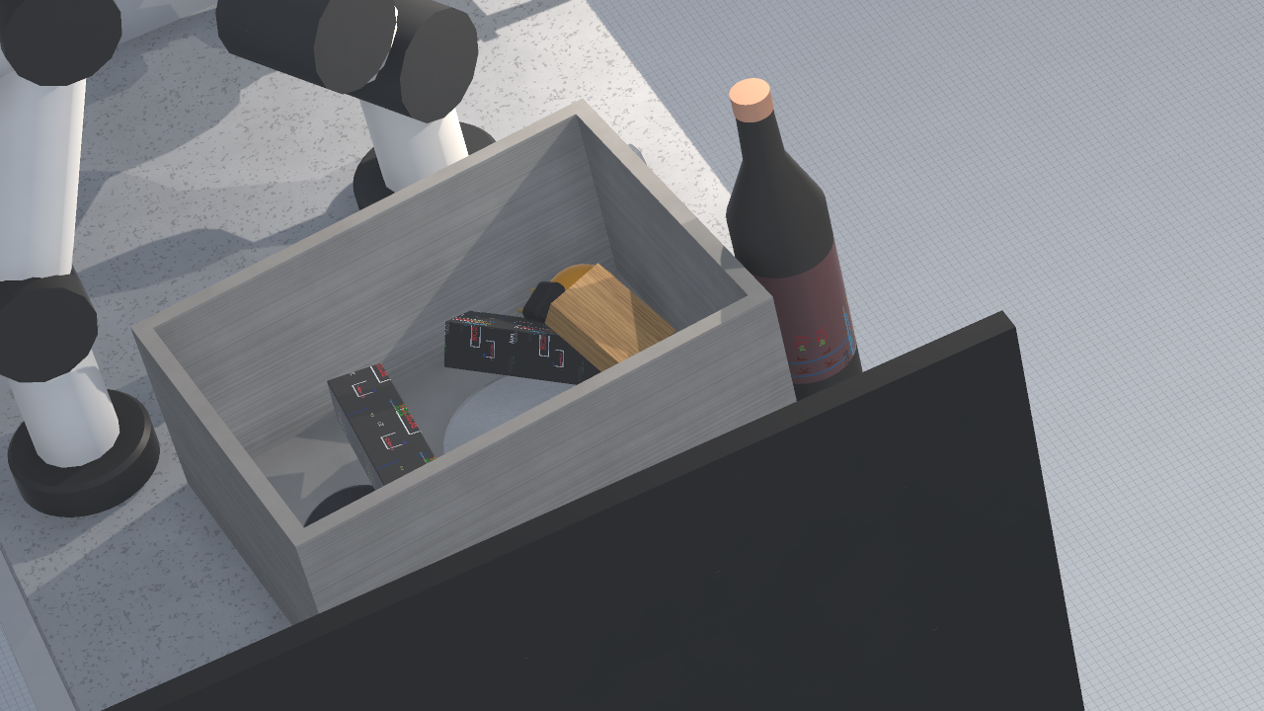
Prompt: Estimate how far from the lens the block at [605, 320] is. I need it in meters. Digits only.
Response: 3.29

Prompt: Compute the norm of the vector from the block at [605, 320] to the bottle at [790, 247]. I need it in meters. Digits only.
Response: 0.16

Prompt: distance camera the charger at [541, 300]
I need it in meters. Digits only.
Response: 3.38

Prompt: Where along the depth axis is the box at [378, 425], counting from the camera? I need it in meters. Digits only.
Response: 3.28

